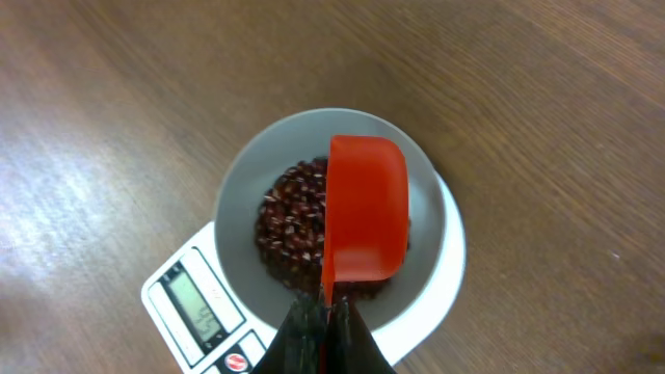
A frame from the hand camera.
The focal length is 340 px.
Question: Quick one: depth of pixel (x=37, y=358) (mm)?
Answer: 271

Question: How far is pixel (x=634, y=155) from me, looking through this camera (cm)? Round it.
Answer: 23

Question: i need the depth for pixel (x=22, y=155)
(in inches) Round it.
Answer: 13

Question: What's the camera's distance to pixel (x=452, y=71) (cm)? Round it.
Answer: 27

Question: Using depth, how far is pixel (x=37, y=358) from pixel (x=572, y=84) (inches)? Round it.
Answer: 19

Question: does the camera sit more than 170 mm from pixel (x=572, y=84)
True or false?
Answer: true

